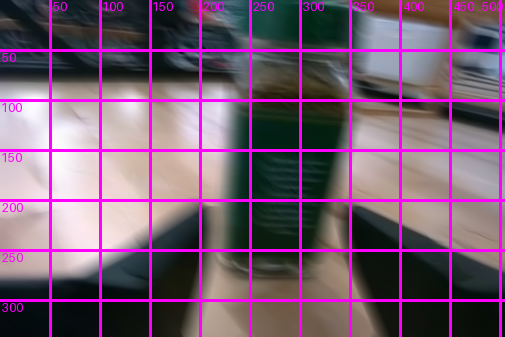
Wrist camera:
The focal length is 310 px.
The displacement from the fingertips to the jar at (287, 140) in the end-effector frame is 0.00 m to the right, 0.03 m up and 0.01 m forward.
